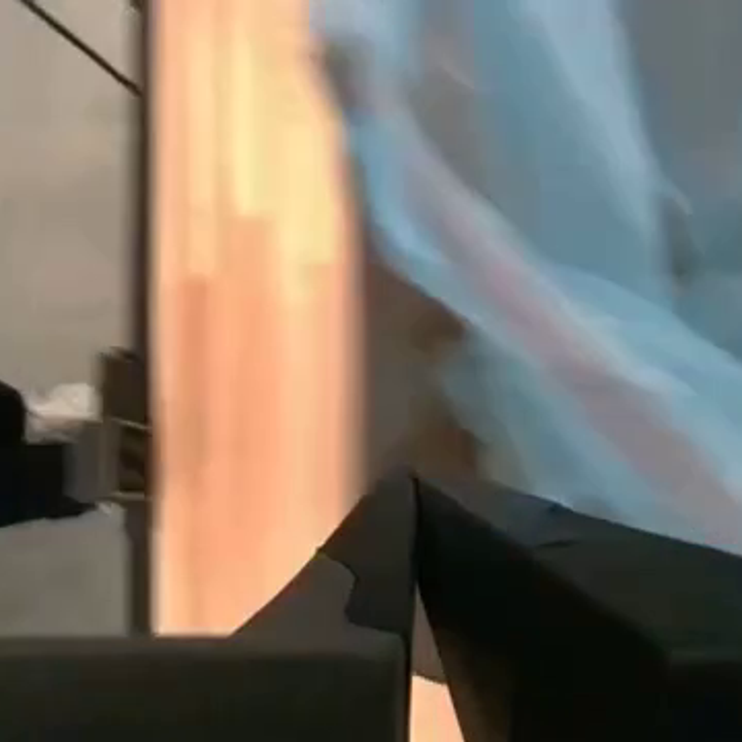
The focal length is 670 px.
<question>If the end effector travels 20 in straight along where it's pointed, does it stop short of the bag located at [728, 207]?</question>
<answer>Nope</answer>
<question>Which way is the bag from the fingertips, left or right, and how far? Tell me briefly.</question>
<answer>Something like 6.9 in right.</answer>
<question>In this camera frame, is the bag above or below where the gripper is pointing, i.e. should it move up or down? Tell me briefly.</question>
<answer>Move up in the image.</answer>
